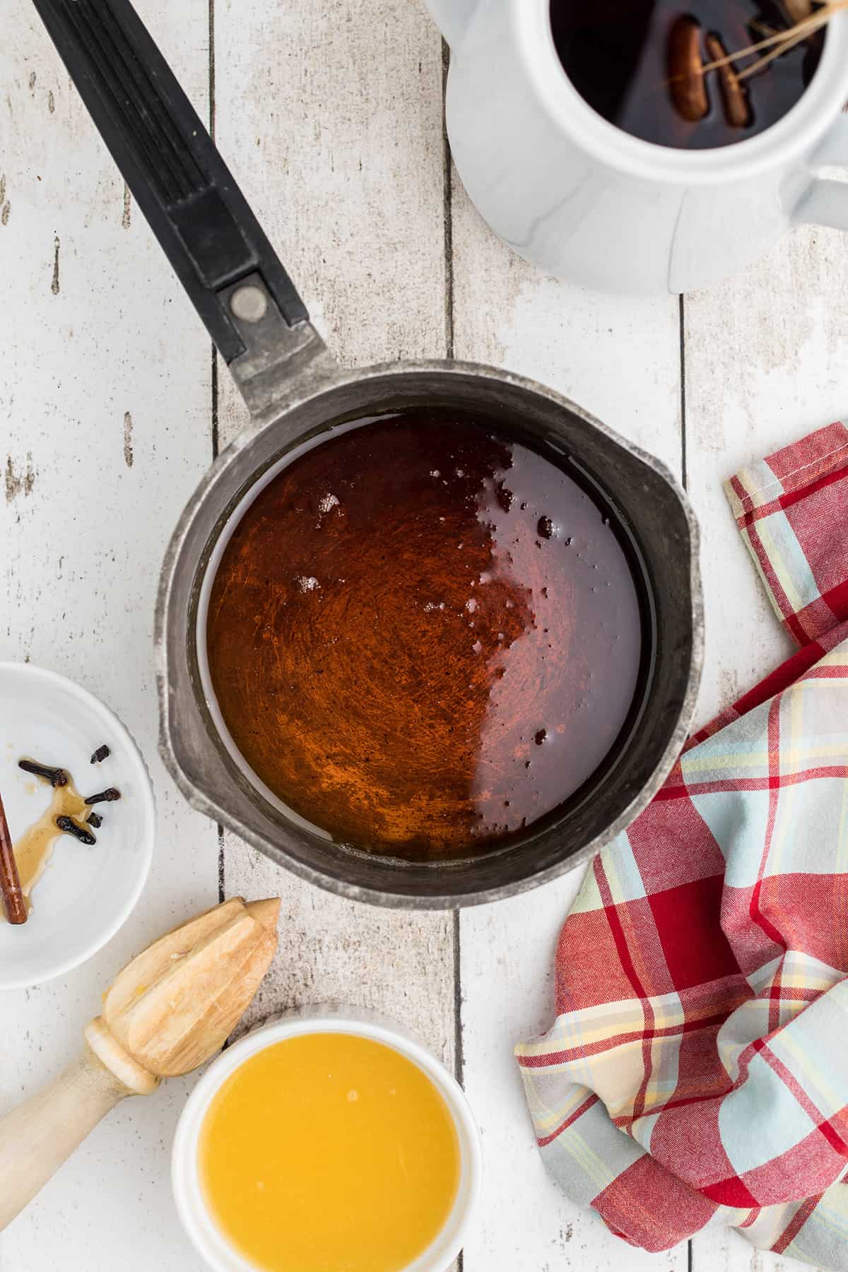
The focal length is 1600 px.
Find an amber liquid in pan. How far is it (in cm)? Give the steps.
Location: (425, 636)
Edges: (413, 411), (436, 858)
Span in pixels = sqrt((436 - 413)**2 + (858 - 411)**2) = 448 px
True span ~ 14.1 cm
Depth = focal length * true span / span in pixels = 1600 * 14.1 / 448 = 50.4 cm
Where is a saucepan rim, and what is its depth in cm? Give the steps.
Location: (167, 610)
Edges: (323, 359), (472, 904)
Span in pixels = sqrt((472 - 323)**2 + (904 - 359)**2) = 565 px
True span ~ 15.7 cm
Depth = focal length * true span / span in pixels = 1600 * 15.7 / 565 = 44.5 cm
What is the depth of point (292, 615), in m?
0.503
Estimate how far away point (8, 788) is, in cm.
55.7
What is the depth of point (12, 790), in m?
0.557
